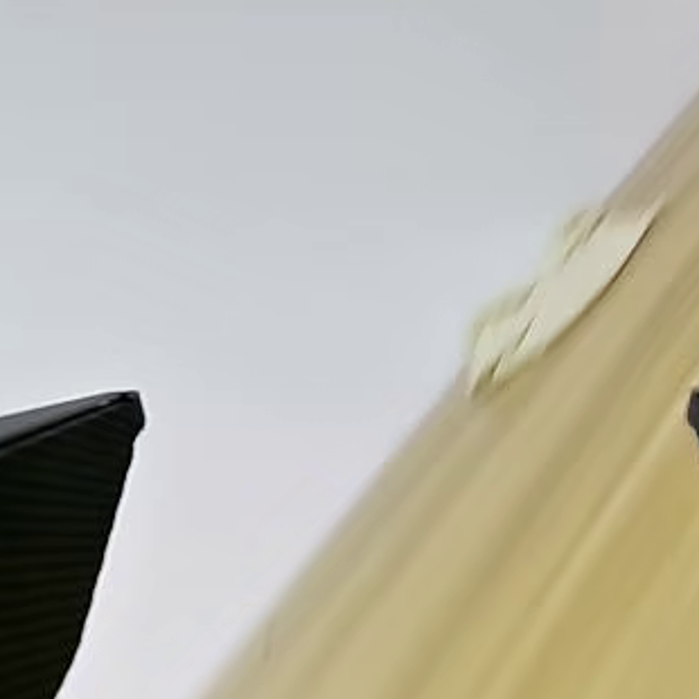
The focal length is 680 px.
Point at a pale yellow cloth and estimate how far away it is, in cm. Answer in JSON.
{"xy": [591, 249], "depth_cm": 64.4}
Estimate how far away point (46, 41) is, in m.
0.602
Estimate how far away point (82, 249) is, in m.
0.591
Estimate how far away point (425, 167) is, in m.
0.700
